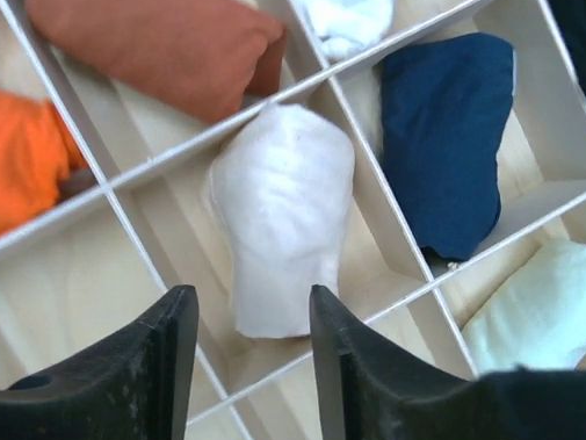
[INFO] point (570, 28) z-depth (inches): 9.1
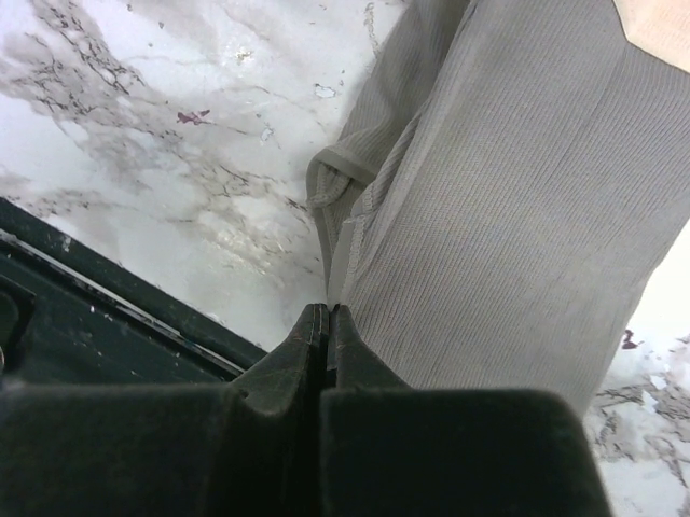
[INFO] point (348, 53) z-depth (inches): 7.0
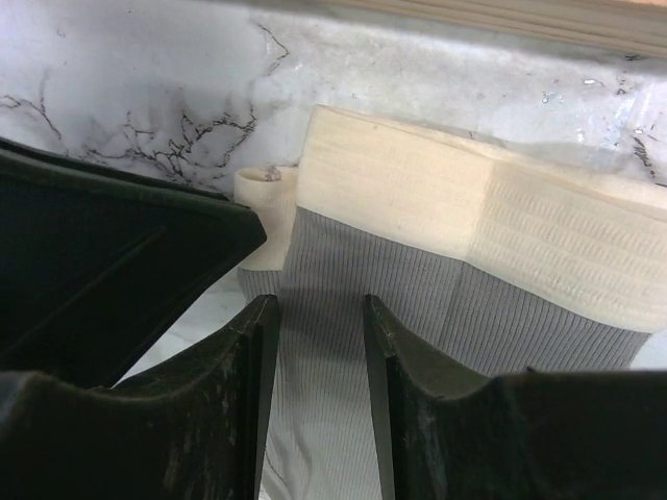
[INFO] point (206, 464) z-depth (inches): 2.7
